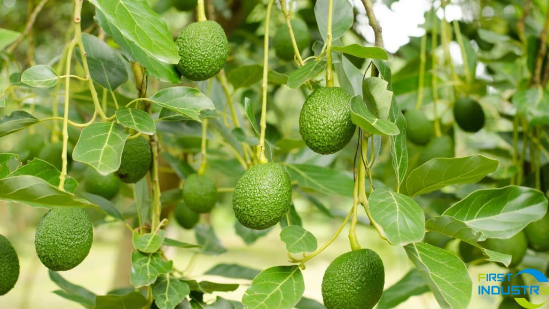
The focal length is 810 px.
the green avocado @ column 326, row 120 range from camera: 106 cm
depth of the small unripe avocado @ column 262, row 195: 106 cm
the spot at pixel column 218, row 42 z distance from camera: 115 cm
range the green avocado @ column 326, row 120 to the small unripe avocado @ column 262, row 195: 13 cm
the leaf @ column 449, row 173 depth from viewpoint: 113 cm
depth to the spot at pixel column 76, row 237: 110 cm
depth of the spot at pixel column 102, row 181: 146 cm
